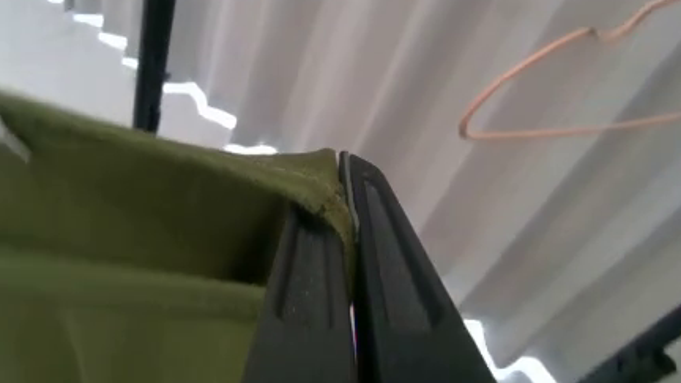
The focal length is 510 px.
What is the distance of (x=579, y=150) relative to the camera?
107.3 cm

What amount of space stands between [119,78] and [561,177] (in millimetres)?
1400

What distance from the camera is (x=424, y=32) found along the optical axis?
117.0 cm

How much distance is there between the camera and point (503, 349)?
1327 millimetres

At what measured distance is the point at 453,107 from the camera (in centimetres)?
120.5

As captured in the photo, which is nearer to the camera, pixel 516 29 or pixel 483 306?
pixel 516 29

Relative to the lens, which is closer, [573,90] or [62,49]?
[573,90]

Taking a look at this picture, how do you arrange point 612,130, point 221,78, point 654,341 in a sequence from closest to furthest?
point 654,341, point 612,130, point 221,78

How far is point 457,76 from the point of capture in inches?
46.41

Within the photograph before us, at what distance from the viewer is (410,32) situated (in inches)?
46.93

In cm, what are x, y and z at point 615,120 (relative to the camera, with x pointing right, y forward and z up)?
(52.9, 102.3, 13.7)

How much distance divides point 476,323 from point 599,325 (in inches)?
11.45

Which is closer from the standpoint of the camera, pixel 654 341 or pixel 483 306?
pixel 654 341

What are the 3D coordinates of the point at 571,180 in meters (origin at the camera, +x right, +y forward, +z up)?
(0.480, 1.104, 0.023)

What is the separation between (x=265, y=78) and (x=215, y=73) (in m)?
0.27

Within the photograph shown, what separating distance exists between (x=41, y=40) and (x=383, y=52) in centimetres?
123.9

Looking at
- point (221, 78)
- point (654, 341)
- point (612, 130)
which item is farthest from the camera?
point (221, 78)

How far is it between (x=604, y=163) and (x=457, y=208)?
34.8cm

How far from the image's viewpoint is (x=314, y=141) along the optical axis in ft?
4.77

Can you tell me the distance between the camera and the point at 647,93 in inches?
38.44

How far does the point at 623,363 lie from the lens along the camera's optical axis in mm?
499

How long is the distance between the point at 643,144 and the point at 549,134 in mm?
166

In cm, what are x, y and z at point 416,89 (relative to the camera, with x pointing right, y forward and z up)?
(18.1, 124.0, 24.7)
